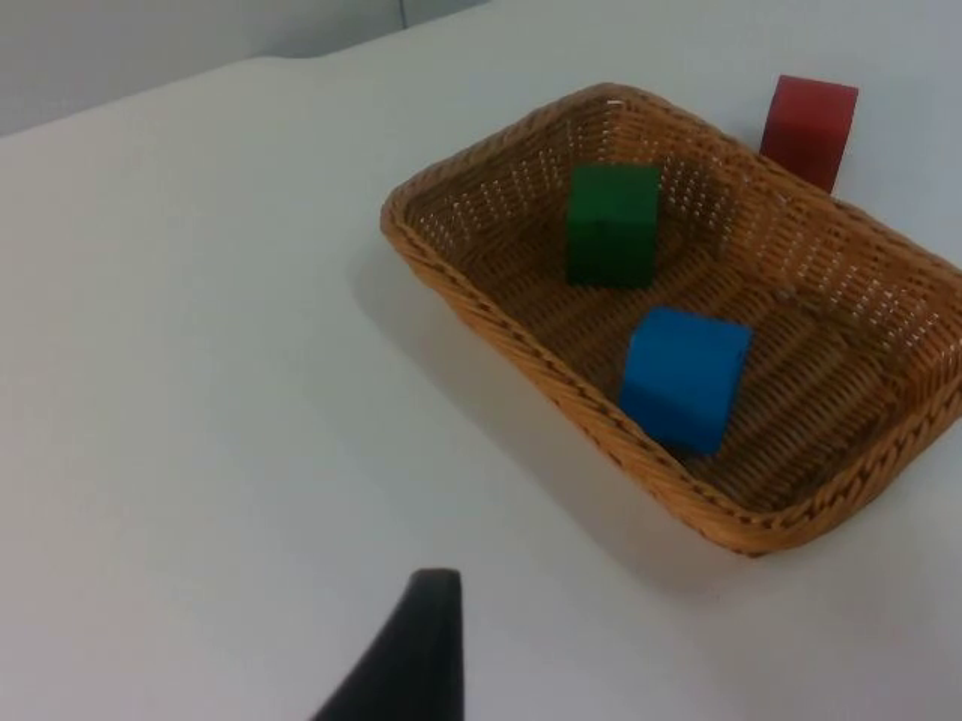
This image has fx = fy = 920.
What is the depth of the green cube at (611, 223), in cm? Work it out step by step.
True size: about 6.8 cm
Opposite edges: (608, 286), (614, 165)
Size in pixels = sqrt((614 - 608)^2 + (286 - 165)^2) = 121 px
Depth = focal length * true size / size in pixels = 920 * 6.8 / 121 = 51.7 cm
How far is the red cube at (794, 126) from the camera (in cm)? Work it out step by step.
True size: about 4.8 cm
Opposite edges: (767, 118), (845, 141)
Size in pixels = sqrt((845 - 767)^2 + (141 - 118)^2) = 81 px
Depth = focal length * true size / size in pixels = 920 * 4.8 / 81 = 54.5 cm
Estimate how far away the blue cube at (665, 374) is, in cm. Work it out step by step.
True size: about 4.9 cm
Opposite edges: (628, 364), (733, 393)
Size in pixels = sqrt((733 - 628)^2 + (393 - 364)^2) = 109 px
Depth = focal length * true size / size in pixels = 920 * 4.9 / 109 = 41.4 cm
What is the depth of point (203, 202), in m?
0.621
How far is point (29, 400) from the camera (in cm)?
51.5
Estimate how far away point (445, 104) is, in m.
0.682
